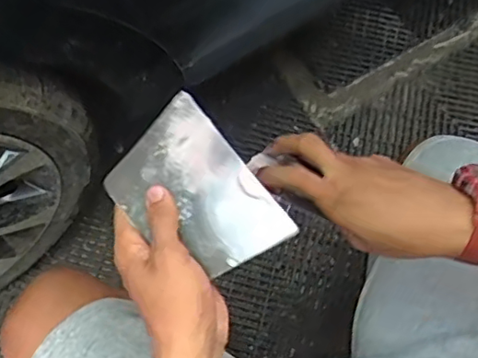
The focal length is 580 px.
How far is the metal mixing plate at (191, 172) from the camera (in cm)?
45.4
